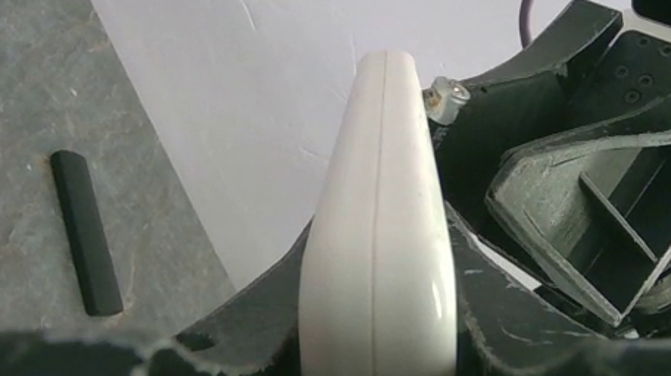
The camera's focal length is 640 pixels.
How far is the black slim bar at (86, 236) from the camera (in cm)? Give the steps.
Real size ~ 15.0 cm
Edge pixels: (65, 151), (106, 314)
Size in the image = sqrt((106 - 65)**2 + (314 - 151)**2) = 168 px
Distance from the camera = focal length * real size / size in the image = 640 * 15.0 / 168 = 57.1 cm
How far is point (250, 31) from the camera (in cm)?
82.0
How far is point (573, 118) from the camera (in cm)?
23.4
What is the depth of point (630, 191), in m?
0.21
